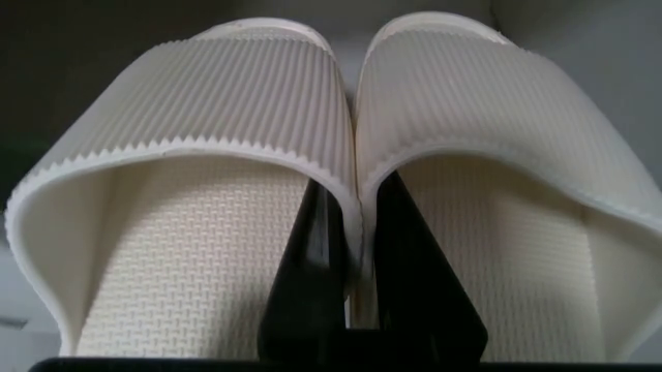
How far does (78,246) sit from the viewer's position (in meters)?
0.116

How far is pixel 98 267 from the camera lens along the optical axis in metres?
0.119

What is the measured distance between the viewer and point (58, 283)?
0.349ft

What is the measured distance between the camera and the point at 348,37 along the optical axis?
10.58 inches

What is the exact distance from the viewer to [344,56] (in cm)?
25.6

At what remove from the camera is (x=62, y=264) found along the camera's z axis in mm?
109

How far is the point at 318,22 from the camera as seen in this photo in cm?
28.2

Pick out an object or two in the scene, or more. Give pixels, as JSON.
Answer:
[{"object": "slippers", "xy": [207, 134]}]

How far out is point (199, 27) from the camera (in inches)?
11.18

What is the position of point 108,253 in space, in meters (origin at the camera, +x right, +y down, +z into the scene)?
(-0.079, 0.024, 0.119)
